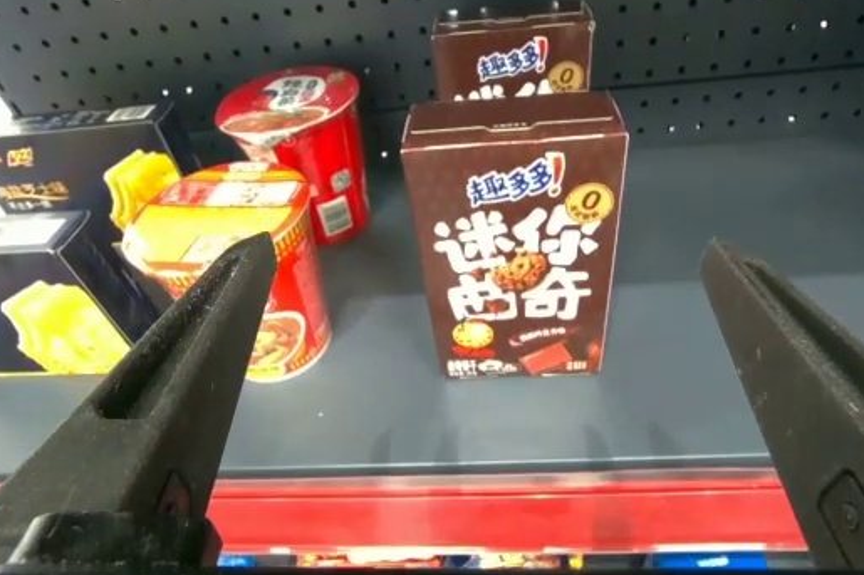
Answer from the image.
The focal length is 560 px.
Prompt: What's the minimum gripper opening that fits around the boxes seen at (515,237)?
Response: It measures about 3 in.

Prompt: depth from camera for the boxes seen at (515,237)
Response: 10 in, roughly.

